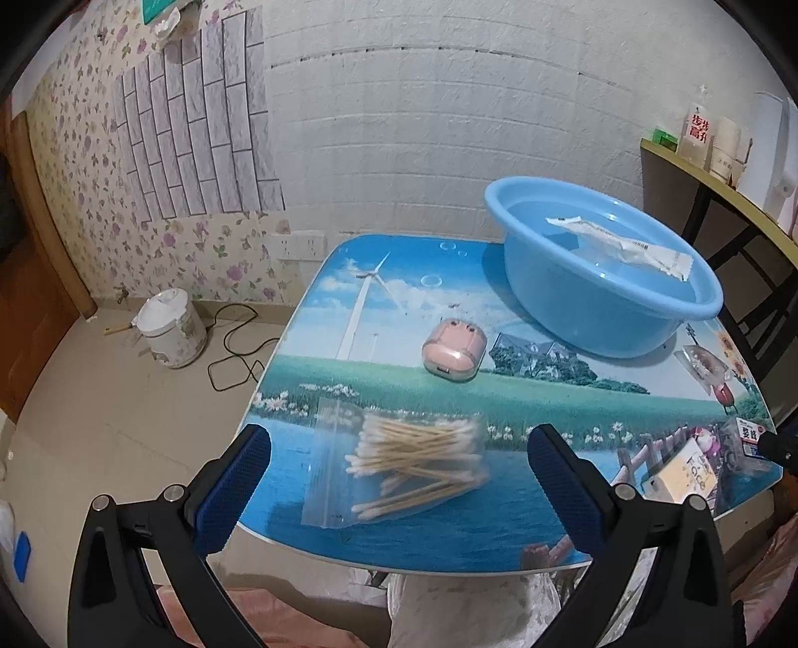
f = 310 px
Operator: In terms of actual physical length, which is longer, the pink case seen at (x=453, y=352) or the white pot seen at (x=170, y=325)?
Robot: The white pot
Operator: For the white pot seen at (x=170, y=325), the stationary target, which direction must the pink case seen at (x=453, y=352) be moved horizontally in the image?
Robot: Left
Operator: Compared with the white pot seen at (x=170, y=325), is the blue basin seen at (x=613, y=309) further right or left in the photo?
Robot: Right
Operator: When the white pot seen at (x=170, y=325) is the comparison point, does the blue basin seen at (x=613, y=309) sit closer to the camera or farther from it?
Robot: Closer
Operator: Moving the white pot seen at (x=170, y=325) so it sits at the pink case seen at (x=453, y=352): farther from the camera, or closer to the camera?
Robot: Closer
